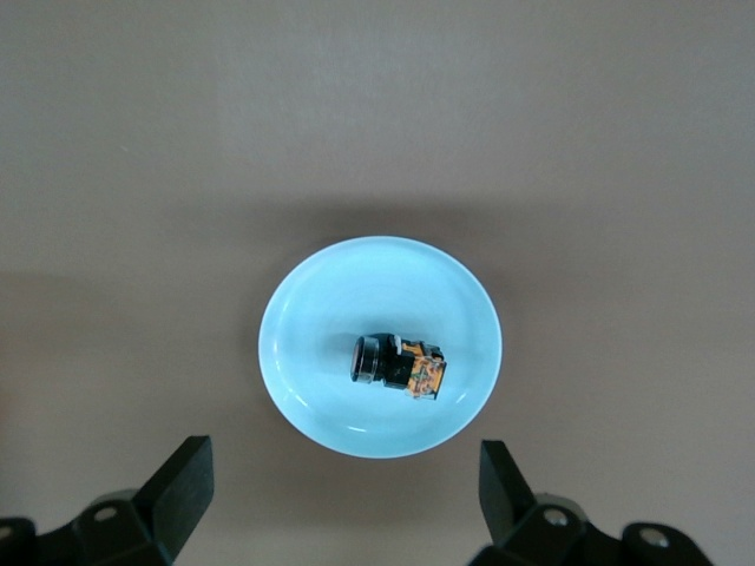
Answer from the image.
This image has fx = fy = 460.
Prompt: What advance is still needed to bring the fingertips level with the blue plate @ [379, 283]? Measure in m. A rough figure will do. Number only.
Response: 0.19

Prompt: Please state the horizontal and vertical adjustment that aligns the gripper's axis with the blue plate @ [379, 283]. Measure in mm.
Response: 12 right; 39 up

